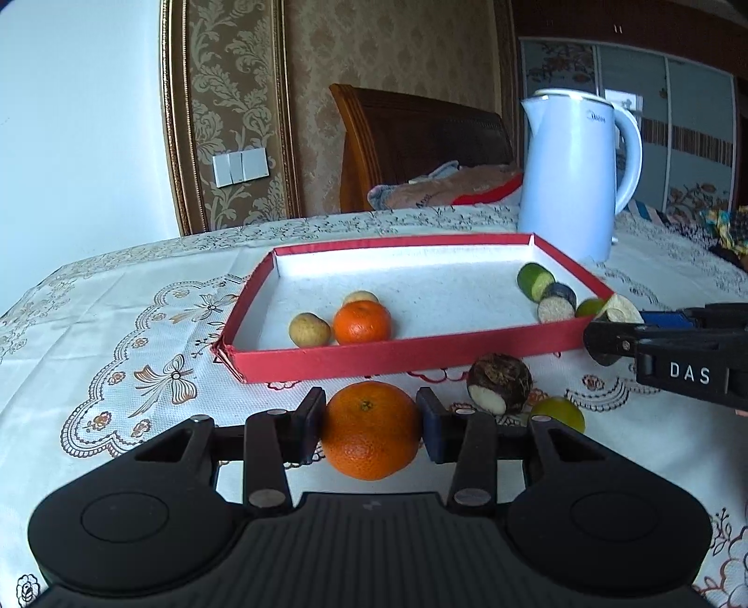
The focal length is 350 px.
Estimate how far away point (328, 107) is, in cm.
112.5
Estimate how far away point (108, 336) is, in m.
0.29
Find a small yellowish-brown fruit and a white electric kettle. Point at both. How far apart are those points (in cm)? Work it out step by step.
Small yellowish-brown fruit: pixel (307, 330), depth: about 25.0 cm
White electric kettle: pixel (570, 203), depth: about 39.1 cm
Difference across the image: about 34.4 cm
Depth difference = 39.1 - 25.0 = 14.1 cm
Total distance = sqrt(difference across the image^2 + depth difference^2) = sqrt(34.4^2 + 14.1^2) = 37.2 cm
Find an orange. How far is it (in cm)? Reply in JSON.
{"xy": [372, 423], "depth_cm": 12.3}
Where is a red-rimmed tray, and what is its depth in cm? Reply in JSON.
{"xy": [453, 298], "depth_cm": 32.7}
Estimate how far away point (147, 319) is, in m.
0.32
